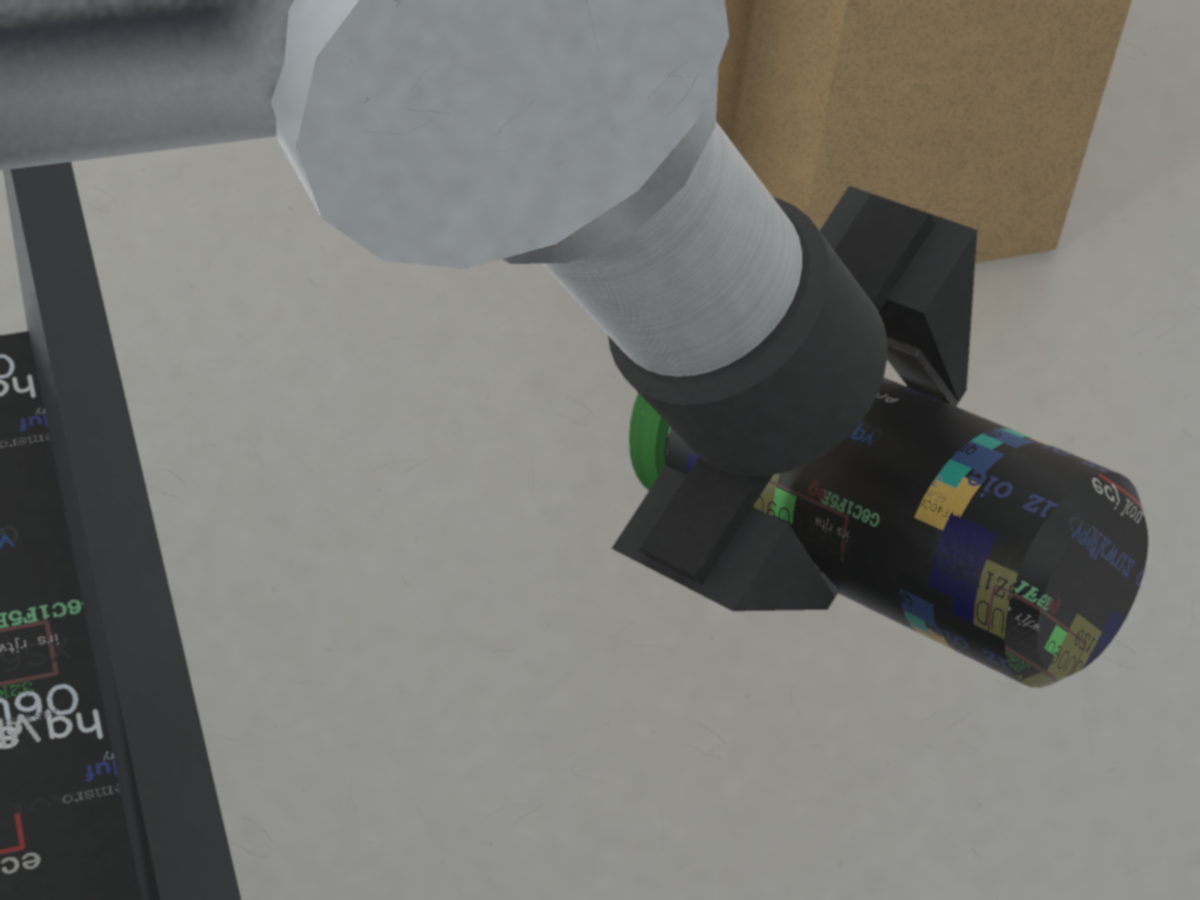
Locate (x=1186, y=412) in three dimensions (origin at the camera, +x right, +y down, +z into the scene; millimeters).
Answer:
(520, -33, 2063)

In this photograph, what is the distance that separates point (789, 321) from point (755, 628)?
131.1 centimetres

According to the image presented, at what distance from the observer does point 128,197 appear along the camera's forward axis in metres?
2.15

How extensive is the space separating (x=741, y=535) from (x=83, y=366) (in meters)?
0.23

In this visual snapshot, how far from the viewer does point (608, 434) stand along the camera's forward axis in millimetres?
1994

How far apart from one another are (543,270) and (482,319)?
0.09 m

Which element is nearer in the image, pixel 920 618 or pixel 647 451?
pixel 920 618

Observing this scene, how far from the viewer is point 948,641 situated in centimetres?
63.6

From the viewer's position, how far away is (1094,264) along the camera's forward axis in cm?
218.2

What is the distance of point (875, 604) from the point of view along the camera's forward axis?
2.137ft

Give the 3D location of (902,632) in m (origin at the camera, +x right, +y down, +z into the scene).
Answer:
(0.244, 0.147, 1.875)

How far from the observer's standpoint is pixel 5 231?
6.901 feet

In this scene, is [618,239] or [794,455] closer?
[618,239]

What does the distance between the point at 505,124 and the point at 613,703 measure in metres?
1.38

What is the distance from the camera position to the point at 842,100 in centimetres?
195.6

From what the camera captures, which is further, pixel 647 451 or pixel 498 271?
pixel 498 271

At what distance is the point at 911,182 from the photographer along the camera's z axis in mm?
2057
